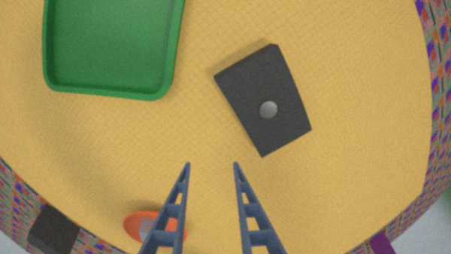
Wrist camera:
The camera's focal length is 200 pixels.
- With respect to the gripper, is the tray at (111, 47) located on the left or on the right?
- The tray at (111, 47)? left.
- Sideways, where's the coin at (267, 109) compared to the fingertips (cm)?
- Best guess: 6.2 cm right.
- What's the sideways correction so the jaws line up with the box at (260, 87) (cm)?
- It's 5.2 cm right.
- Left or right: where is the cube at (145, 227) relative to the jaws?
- The cube at (145, 227)? left.
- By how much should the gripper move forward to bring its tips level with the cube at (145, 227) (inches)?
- The cube at (145, 227): 3.4 in.
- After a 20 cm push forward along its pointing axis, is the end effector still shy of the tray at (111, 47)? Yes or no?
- no
